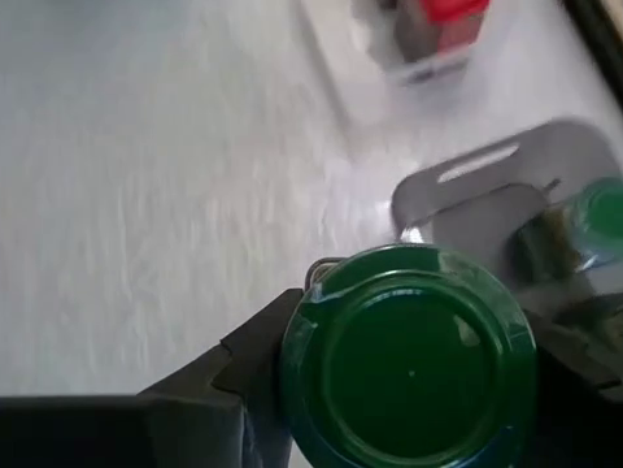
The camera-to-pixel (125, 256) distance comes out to 36.4 cm.
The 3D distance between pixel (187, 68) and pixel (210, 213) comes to 14.7 cm.
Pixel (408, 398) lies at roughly 7.0 cm from the camera.
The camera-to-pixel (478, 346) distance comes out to 6.9 cm.
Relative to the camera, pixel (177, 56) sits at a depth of 40.7 cm.
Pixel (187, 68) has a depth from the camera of 40.2 cm.
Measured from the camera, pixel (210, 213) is 36.2 cm away.
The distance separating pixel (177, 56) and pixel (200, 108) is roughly 6.3 cm.
